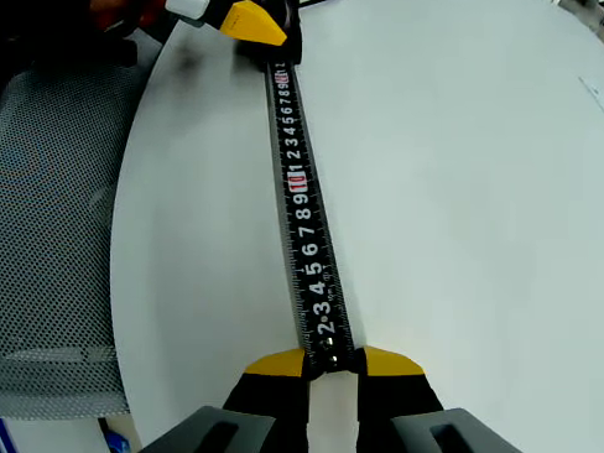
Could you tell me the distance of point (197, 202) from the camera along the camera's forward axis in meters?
0.17

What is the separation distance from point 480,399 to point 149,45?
1.706ft

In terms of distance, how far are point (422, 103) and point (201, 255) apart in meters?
0.19

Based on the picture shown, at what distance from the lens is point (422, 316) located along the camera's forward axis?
0.418ft

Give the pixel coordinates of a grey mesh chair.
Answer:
(35, 239)

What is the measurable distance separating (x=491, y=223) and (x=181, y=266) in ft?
0.66

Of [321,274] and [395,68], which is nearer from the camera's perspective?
[321,274]

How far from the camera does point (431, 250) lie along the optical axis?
13.7 cm

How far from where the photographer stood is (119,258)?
166 mm

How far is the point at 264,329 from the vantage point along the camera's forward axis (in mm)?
138

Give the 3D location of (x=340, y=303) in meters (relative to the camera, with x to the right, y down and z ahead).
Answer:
(0.017, 0.035, 0.114)

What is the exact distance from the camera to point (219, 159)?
0.18 metres

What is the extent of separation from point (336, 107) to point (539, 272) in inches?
7.38

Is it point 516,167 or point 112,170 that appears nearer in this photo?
point 516,167

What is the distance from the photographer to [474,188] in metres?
0.14

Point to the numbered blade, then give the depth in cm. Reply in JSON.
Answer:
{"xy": [302, 228], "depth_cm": 12.8}

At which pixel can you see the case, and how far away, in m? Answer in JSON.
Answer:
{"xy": [277, 17], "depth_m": 0.156}

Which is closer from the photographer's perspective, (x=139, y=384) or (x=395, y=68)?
(x=139, y=384)

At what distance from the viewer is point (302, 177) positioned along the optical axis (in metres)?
0.14

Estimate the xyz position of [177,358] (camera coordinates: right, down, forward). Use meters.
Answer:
(-0.081, 0.083, 0.139)
